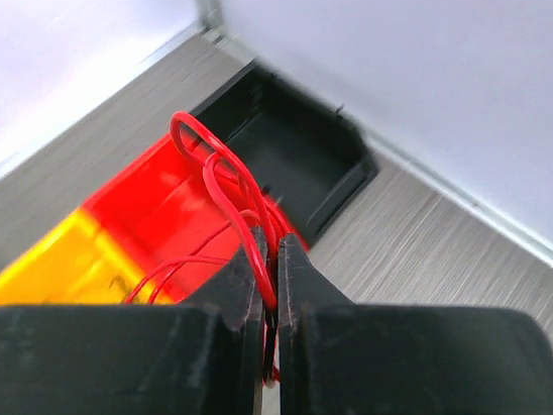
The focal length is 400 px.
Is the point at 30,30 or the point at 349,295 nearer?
the point at 349,295

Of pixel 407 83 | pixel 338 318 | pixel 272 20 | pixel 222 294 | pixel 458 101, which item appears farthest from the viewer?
pixel 272 20

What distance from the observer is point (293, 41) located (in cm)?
51.3

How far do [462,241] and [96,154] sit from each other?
1.449 ft

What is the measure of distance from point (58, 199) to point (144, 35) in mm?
255

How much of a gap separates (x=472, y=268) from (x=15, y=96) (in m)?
0.551

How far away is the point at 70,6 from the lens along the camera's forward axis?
448mm

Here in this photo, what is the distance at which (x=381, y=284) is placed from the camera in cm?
39.6

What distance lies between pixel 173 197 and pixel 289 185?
0.130 metres

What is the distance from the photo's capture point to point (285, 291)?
0.090 m

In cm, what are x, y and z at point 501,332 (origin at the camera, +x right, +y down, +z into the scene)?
(1.9, 1.1, 3.4)

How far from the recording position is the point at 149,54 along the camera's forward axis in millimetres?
566

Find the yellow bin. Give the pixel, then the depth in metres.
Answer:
[37,276], 0.356 metres

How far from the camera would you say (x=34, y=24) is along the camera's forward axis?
0.433 metres

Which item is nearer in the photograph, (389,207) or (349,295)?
(349,295)

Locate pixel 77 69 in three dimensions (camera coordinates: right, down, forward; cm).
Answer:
(-25.8, -17.9, 50.4)

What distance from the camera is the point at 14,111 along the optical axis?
47.7 centimetres

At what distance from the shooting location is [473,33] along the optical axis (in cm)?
33.2
